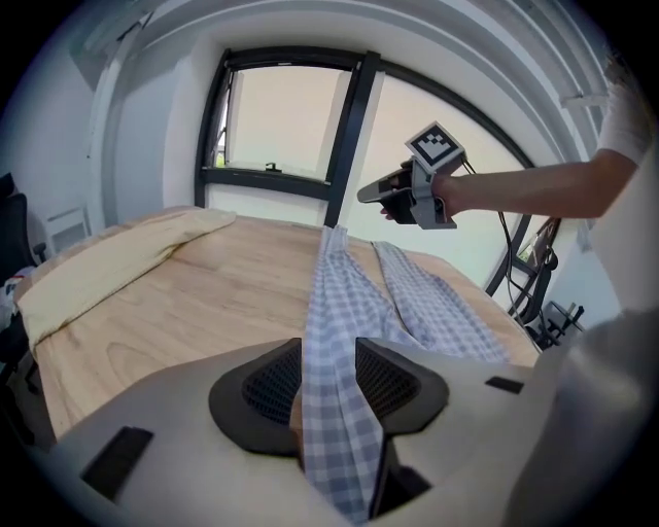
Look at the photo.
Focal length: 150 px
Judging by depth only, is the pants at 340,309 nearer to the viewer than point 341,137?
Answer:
yes
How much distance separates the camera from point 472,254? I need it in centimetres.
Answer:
108.2 cm
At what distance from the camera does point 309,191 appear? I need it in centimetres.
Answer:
84.5 cm
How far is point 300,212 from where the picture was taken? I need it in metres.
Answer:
0.938 m
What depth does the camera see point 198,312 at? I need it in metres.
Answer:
0.159 m
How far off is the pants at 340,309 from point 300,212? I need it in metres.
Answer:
0.848 m
